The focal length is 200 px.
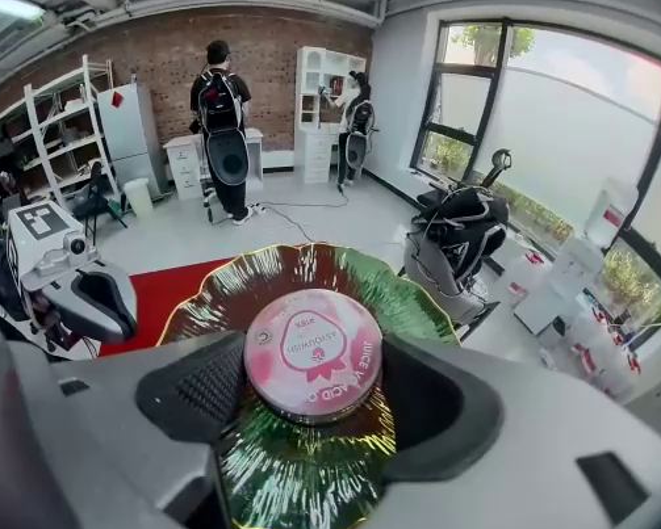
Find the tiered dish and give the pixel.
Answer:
[288, 471]

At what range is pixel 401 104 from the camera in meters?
2.195

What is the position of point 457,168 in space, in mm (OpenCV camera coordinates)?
(1703, -1202, 2204)

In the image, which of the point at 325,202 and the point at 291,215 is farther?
the point at 325,202

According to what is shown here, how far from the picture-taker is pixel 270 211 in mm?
2137

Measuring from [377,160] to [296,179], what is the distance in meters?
1.385

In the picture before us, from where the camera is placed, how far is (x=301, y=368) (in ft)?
0.268

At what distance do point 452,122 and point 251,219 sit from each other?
2805 millimetres

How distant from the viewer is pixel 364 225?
85.59 inches

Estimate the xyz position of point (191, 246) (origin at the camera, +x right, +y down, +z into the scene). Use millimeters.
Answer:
(-1287, -141, 1591)

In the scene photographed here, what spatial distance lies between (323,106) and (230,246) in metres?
2.560

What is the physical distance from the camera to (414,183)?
8.290ft

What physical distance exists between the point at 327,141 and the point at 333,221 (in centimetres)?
128.4

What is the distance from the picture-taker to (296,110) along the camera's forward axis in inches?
93.67

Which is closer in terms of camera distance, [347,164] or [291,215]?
[291,215]

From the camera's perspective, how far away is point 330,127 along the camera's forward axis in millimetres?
2743

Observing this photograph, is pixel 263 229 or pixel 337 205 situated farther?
pixel 337 205

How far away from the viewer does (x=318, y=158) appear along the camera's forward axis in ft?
8.507
